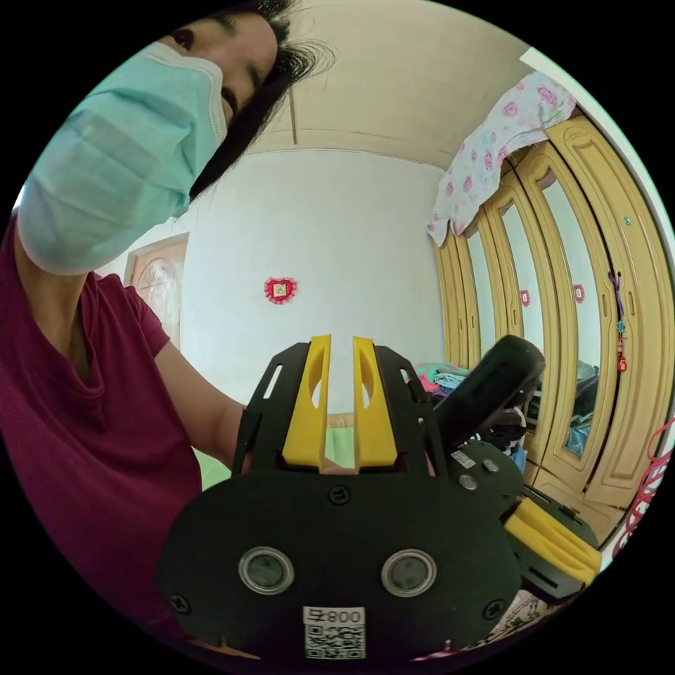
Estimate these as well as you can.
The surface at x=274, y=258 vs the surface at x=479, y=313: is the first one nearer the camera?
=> no
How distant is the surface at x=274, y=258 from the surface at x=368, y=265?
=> 1.11 m
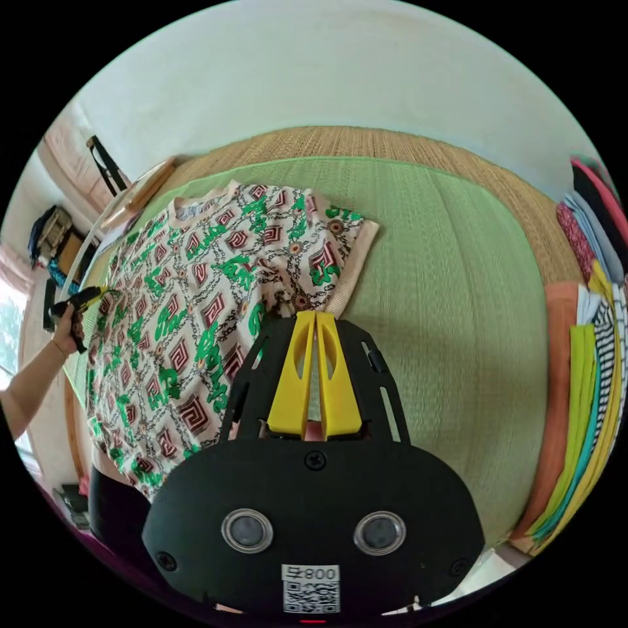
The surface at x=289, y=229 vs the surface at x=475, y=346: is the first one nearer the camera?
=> no
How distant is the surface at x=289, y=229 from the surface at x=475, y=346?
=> 0.32 m
